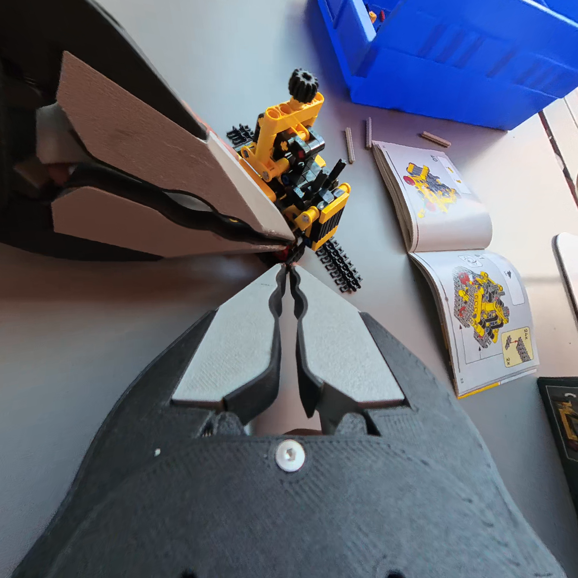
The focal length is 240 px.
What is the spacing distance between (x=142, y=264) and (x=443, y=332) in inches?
8.44

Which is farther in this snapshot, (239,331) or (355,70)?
(355,70)

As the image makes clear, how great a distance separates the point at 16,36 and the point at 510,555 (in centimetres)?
15.4

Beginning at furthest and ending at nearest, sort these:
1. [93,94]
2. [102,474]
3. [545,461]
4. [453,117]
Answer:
1. [453,117]
2. [545,461]
3. [93,94]
4. [102,474]

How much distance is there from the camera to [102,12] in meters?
0.065

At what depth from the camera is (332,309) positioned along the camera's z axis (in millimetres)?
98

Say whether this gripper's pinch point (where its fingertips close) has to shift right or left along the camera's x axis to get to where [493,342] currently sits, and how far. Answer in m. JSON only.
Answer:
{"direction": "right", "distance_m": 0.168}

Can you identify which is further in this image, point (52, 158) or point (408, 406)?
point (52, 158)

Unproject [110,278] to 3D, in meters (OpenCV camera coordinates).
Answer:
(-0.099, -0.006, 0.135)

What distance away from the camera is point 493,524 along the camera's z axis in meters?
0.041

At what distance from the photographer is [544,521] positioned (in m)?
0.172

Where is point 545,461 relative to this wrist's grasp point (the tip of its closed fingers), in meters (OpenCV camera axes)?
(0.199, 0.148, 0.036)

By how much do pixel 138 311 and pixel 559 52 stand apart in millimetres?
430

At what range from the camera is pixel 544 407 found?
205mm

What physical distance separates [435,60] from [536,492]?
0.362 meters

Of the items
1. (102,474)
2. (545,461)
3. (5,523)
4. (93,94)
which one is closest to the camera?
(102,474)

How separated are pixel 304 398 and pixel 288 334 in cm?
7.9

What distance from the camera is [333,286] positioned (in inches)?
7.02

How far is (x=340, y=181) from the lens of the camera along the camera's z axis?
213mm

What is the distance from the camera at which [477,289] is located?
19.9 cm

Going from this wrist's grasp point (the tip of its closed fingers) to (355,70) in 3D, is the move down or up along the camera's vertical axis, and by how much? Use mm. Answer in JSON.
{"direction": "up", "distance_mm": 180}

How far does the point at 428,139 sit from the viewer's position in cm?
27.5

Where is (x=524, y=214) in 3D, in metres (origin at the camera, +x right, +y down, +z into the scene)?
(0.281, -0.089, 0.290)

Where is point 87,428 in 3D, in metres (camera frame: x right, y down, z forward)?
(-0.094, 0.065, 0.113)

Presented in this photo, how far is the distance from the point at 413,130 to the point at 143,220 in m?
0.301

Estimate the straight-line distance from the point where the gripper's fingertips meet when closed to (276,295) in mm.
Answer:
49

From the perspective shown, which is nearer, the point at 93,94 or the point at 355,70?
the point at 93,94
